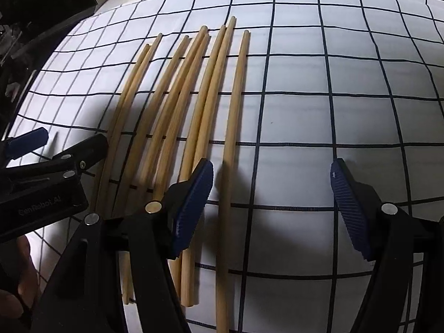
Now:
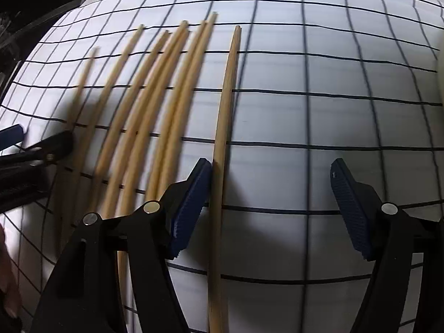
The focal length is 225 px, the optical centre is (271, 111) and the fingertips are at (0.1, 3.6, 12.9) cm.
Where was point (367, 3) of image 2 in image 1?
[381, 3]
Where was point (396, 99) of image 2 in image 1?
[414, 96]
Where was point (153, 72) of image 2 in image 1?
[176, 77]
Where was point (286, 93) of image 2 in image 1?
[308, 94]
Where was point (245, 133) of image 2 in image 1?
[271, 134]
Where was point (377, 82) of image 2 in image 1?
[396, 80]
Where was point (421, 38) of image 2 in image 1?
[436, 35]
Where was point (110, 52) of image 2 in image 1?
[129, 59]
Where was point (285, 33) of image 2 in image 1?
[304, 35]
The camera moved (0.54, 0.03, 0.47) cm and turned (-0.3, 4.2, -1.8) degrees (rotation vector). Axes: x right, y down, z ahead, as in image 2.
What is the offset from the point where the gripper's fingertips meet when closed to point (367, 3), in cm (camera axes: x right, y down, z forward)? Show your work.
Same point in image 1: (381, 3)
Lens distortion: too large to triangulate
Depth by eye ≈ 21.2 cm
Right of the camera ≈ 10.6 cm
Down from the camera ≈ -11.9 cm
Offset = (right, down, depth) - fingertips = (10.6, -11.9, 21.2) - (0.1, 3.6, 12.9) = (10.5, -15.5, 8.3) cm
Would the fingertips close on that exact spot? no
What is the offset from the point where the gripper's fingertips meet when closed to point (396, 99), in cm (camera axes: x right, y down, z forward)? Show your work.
Same point in image 1: (414, 96)
Lens distortion: too large to triangulate
Depth by eye ≈ 15.2 cm
Right of the camera ≈ 9.5 cm
Down from the camera ≈ -0.9 cm
Offset = (right, down, depth) - fingertips = (9.5, -0.9, 15.2) - (0.1, 3.6, 12.9) = (9.4, -4.5, 2.3) cm
Would the fingertips close on that exact spot? no
